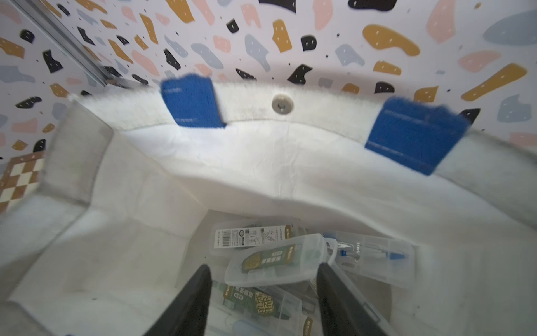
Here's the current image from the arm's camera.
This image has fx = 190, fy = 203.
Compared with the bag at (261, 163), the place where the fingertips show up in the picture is lower.
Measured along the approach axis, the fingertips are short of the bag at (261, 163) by 10.2 centimeters.
